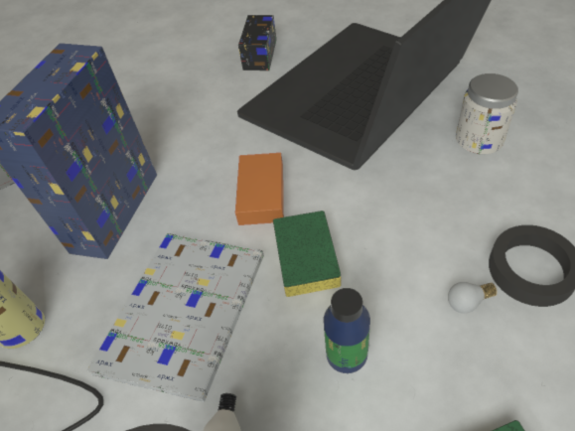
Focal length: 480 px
<question>What's the camera depth reading for the bulb located at (x=223, y=427)?</question>
<answer>45.1 centimetres.</answer>
<question>depth of the bottle located at (x=347, y=331)</question>
<answer>44.5 centimetres.</answer>
<question>Of the two, the spot at pixel (x=24, y=306) and the spot at pixel (x=154, y=145), which one is farther back?</question>
<answer>The spot at pixel (x=154, y=145).</answer>
<question>How far from the bottle located at (x=347, y=331) is the bulb located at (x=223, y=427)?</question>
<answer>14.7 centimetres.</answer>
<question>Where along the depth axis is the spot at pixel (x=123, y=147), counting from the camera?</question>
<answer>65.2 centimetres.</answer>
<question>Estimate the camera's range to the spot at pixel (x=225, y=203).</question>
<answer>69.4 centimetres.</answer>
<question>How much extra depth does the spot at pixel (x=148, y=134) have over the spot at pixel (x=222, y=250)?</question>
<answer>19.1 centimetres.</answer>
